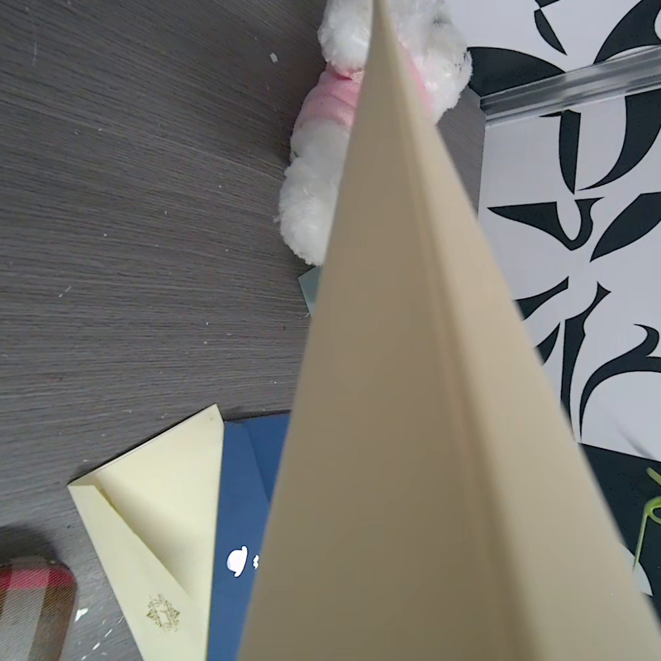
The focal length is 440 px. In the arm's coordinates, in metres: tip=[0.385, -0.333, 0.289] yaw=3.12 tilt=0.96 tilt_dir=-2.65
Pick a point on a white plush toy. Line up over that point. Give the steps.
White plush toy: pixel (432, 43)
Going straight down, the gripper lands at: (23, 408)
Error right in the image: about 0.256 m
Error up in the image: about 0.263 m
Image right, in the arm's axes = (cos(yaw), sin(yaw)) = (cos(3.12), sin(3.12)) = (-1.000, 0.022)
Image up, in the arm's axes = (-sin(yaw), cos(yaw)) = (-0.022, -1.000)
Move = error right * image right + error up * image up = 0.256 * (-1.000, 0.022) + 0.263 * (-0.022, -1.000) = (-0.262, -0.257) m
Target = tip + move = (0.385, -0.333) + (-0.262, -0.257) = (0.123, -0.590) m
Length of the move = sqrt((-0.262)^2 + (-0.257)^2) = 0.367 m
Lined up to begin with (within 0.02 m)? 0.367 >= 0.02, so no
